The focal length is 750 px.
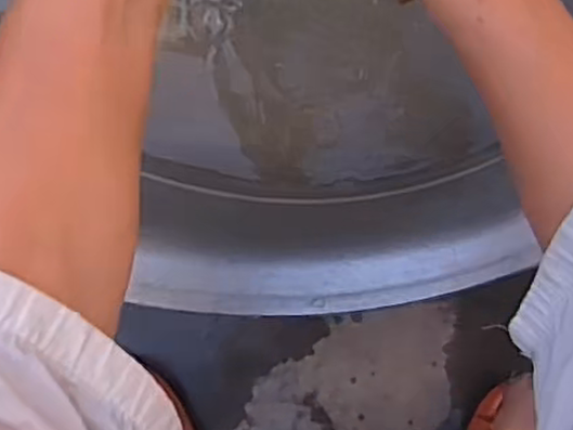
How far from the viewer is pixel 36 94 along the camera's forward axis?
30.6 cm

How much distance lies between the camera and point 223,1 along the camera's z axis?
568 mm

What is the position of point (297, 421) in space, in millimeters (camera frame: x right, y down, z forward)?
(12, 181, 661)

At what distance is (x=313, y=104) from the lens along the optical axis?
1.888ft

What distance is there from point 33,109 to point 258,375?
40.9 centimetres

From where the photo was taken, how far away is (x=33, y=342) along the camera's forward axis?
0.941ft

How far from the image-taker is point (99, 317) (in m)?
0.316

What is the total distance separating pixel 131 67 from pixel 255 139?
0.843 ft

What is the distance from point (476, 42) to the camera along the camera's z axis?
0.980 ft

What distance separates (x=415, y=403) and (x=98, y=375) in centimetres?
41.3

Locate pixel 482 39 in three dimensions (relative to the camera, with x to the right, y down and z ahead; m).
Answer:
(0.079, -0.070, 0.297)

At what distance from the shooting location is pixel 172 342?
672 millimetres

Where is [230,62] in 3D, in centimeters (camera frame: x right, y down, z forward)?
(-3.4, -10.8, 57.5)

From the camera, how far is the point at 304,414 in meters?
0.661

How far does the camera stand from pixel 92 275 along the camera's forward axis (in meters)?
0.313

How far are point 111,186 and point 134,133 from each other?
0.96 inches

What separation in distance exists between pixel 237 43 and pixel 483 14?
0.303 m
